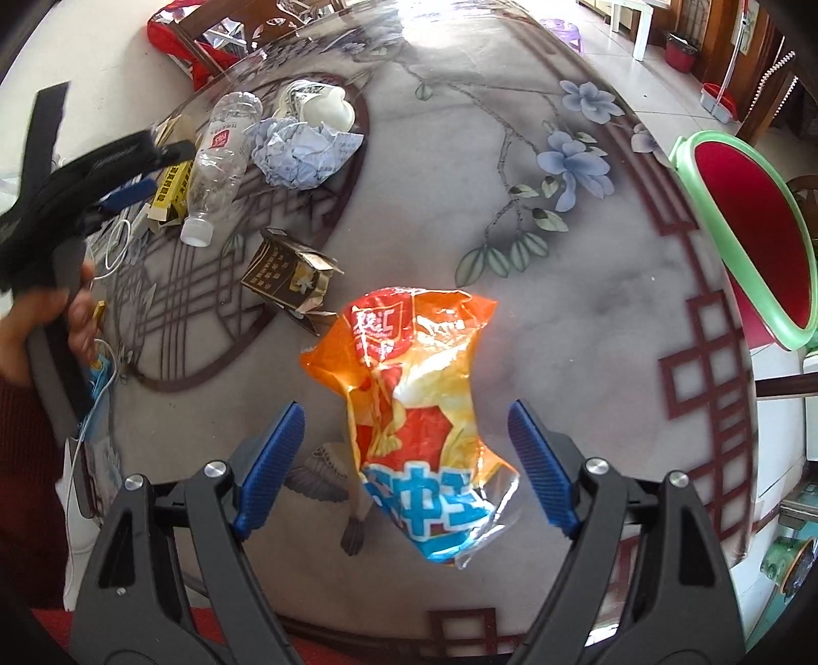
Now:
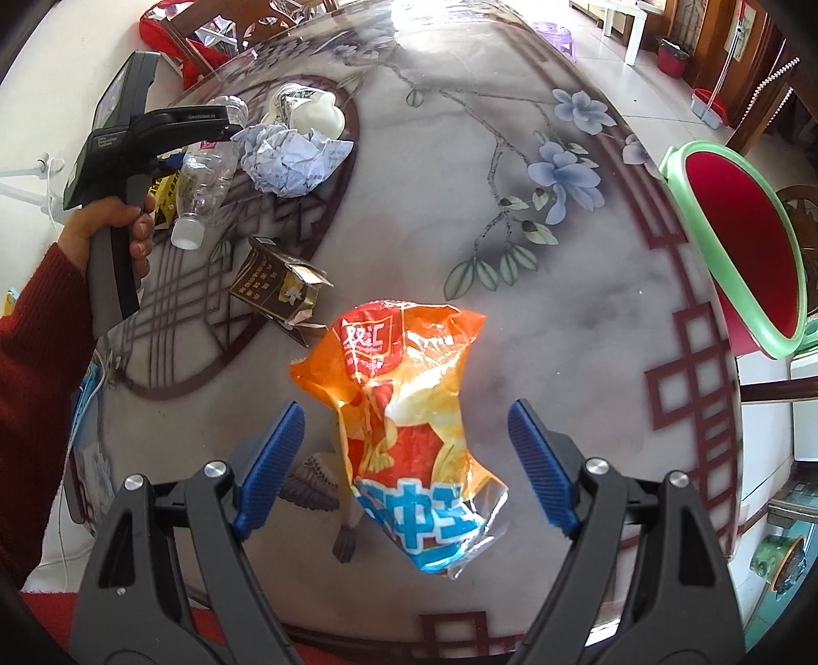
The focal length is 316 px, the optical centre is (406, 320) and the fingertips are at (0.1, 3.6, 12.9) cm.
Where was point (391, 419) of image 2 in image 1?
[399, 401]
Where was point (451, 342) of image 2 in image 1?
[462, 326]
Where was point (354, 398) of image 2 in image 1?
[363, 382]
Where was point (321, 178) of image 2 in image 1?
[331, 170]
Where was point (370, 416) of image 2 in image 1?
[379, 401]
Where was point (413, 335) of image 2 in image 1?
[424, 320]
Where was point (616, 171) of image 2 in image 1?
[625, 159]
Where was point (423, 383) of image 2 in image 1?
[432, 366]
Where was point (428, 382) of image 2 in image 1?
[437, 365]
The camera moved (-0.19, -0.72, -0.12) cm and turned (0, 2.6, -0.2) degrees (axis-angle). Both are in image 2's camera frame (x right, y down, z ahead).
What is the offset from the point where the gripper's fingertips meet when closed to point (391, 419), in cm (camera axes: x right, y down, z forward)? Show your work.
Match in image 1: (399, 401)
Lens distortion: too large to triangulate
Depth by eye ~ 11.1 cm
Right of the camera = (x - centre x) * depth / focal length = (391 - 406) * 11.1 / 316 = -0.5 cm
Down from the camera = (y - centre y) * depth / focal length = (419 - 320) * 11.1 / 316 = 3.5 cm
Offset = (right, down, depth) - fingertips = (-0.5, 3.5, 11.1) - (0.1, 3.6, 12.9) = (-0.6, -0.1, -1.8) cm
Would the fingertips close on that exact spot? yes
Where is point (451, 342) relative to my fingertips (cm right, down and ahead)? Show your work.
Match in image 1: (462, 326)
Lens distortion: small
Without the rotation = (462, 326) rotated by (0, -2.6, 0.2) degrees = (447, 326)
Shift in y = 326 - 342 = -16 px
Pixels from centre = 326 - 320 = 6 px
Depth = (focal length * move down - pixels from centre * move ahead) / shift = (316 * (-0.72) - 6 * (-0.12)) / (-16) = (-227.52 - (-0.72)) / (-16) = -226.8 / (-16) = 14.2 cm
Right of the camera = (x - centre x) * depth / focal length = (451 - 406) * 14.2 / 316 = 2.0 cm
Down from the camera = (y - centre y) * depth / focal length = (342 - 320) * 14.2 / 316 = 1.0 cm
Offset = (right, down, depth) - fingertips = (2.0, 1.0, 14.2) - (0.1, 3.6, 12.9) = (1.9, -2.6, 1.3) cm
Would the fingertips close on that exact spot? no
